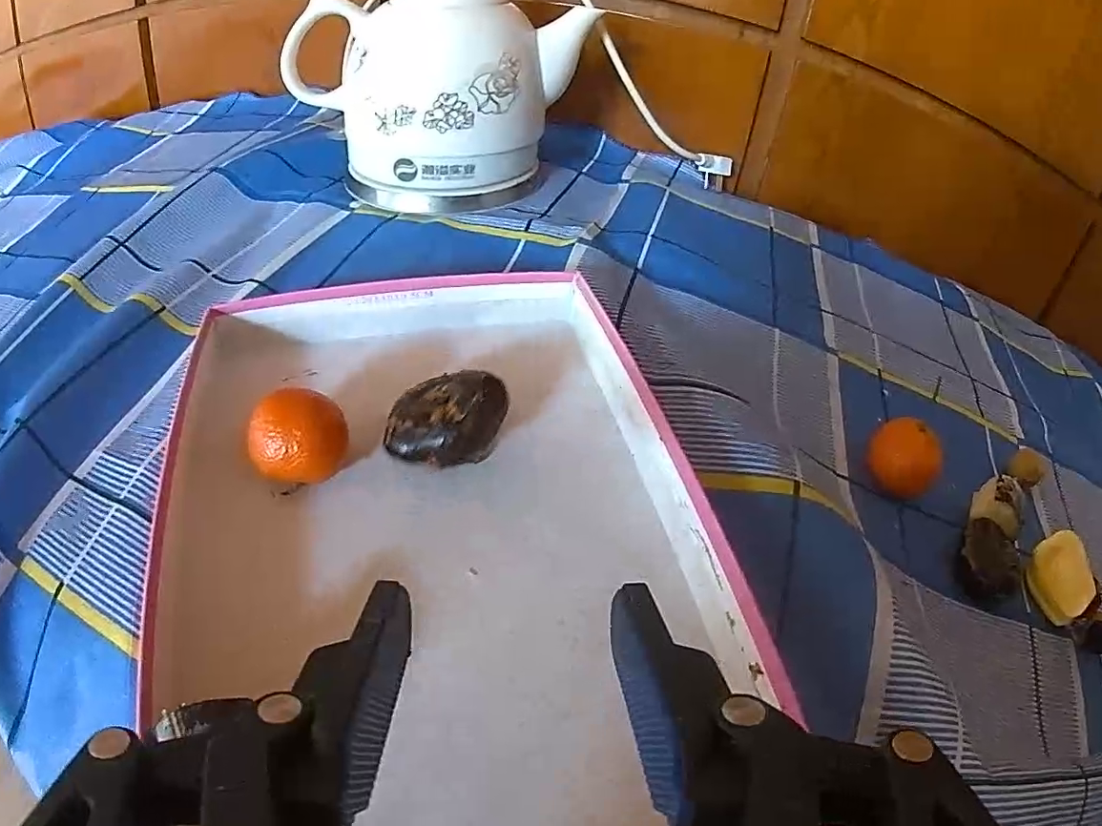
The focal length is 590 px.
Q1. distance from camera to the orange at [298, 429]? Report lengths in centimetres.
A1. 19.9cm

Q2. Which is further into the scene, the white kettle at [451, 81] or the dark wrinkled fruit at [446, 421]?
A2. the white kettle

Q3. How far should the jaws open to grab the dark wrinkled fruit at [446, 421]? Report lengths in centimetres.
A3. 4.4cm

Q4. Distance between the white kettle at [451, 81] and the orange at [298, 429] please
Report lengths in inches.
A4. 10.3in

